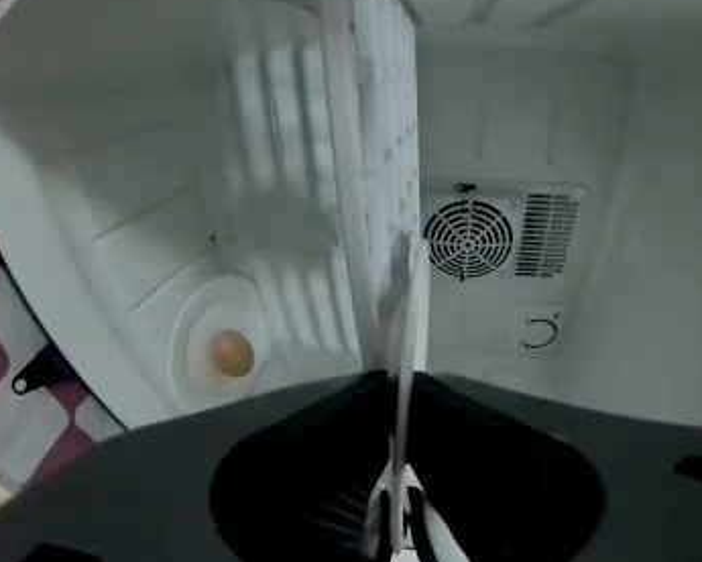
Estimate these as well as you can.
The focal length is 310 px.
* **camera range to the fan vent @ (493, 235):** 24 centimeters
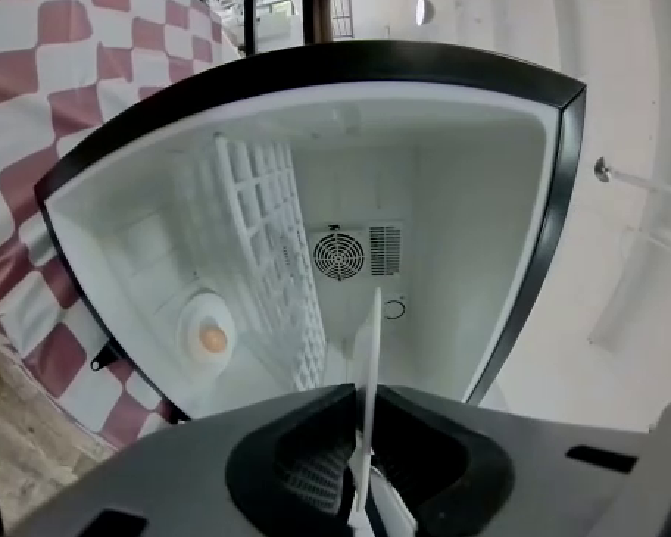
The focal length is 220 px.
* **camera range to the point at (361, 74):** 8 centimeters
